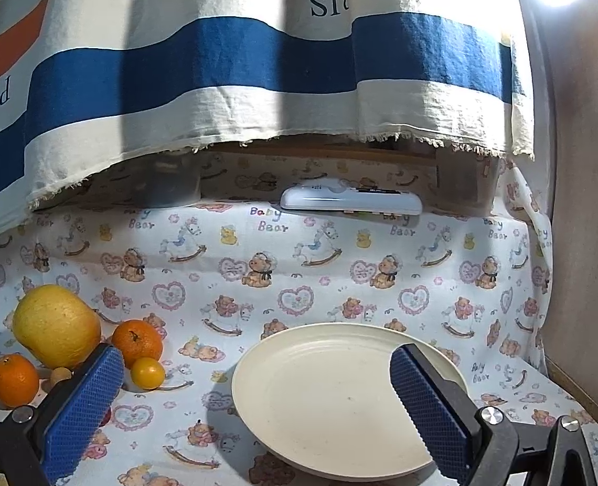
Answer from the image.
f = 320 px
* **farthest of pixel (281, 441) and pixel (401, 205):** Pixel (401, 205).
* **pixel (175, 141) vs pixel (230, 247) closest:** Pixel (175, 141).
* **farther item, pixel (75, 256) vs pixel (223, 80):** Pixel (75, 256).
* **pixel (280, 377) z distance from camera:** 26.5 cm.
